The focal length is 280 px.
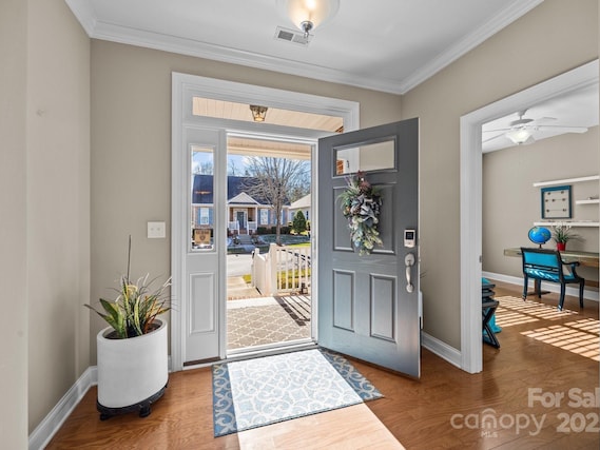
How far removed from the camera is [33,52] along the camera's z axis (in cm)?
153

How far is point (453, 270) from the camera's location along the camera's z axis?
255 centimetres

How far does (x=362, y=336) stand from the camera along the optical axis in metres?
2.56

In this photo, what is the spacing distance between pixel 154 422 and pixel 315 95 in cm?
301

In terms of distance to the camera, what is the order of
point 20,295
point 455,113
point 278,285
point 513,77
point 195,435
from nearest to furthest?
point 20,295, point 195,435, point 513,77, point 455,113, point 278,285

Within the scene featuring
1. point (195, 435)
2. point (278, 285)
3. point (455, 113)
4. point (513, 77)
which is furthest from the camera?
point (278, 285)

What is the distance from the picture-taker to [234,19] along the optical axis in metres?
2.14

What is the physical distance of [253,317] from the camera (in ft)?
12.4

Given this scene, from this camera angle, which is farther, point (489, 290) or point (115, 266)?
point (489, 290)

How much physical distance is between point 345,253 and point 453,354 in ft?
4.39

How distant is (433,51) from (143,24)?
2502 millimetres

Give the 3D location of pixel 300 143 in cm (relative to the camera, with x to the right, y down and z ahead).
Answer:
(0, -85, 291)

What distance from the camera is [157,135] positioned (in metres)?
2.36

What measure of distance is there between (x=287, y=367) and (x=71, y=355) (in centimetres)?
162

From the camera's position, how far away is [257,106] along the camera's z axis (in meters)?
2.69

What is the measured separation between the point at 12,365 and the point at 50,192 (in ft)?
4.21

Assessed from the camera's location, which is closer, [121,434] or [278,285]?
[121,434]

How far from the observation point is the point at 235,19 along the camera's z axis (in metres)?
2.14

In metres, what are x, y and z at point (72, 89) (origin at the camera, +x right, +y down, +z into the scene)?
(-1.60, -0.95, 1.95)

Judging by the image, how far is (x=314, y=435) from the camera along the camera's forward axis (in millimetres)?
1685

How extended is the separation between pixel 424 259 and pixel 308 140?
5.75 ft

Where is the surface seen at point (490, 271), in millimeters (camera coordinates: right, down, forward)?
(4416, 1073, 6425)

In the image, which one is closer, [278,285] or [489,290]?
[489,290]
